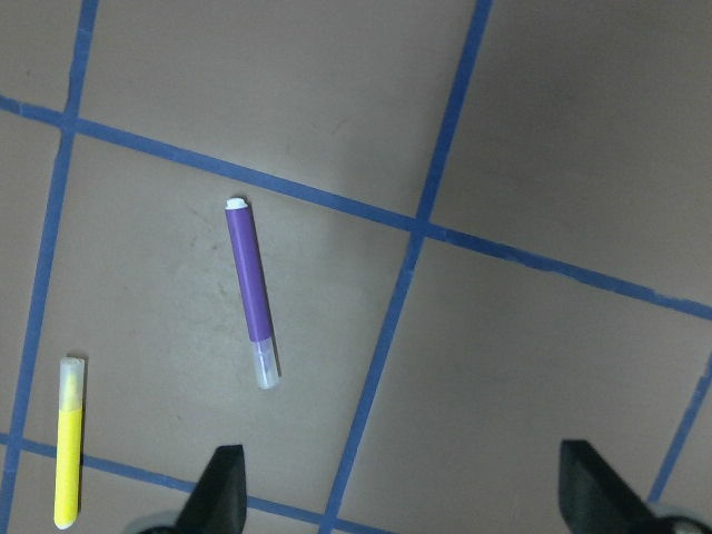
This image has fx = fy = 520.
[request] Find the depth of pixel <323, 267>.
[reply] Roughly 36.2cm from the viewpoint.
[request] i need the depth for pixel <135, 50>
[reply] Estimated at 33.1cm.
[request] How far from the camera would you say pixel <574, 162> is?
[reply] The camera is 35.2cm from pixel <574, 162>.
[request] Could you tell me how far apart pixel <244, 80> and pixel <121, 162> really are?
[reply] They're about 9.9cm apart.
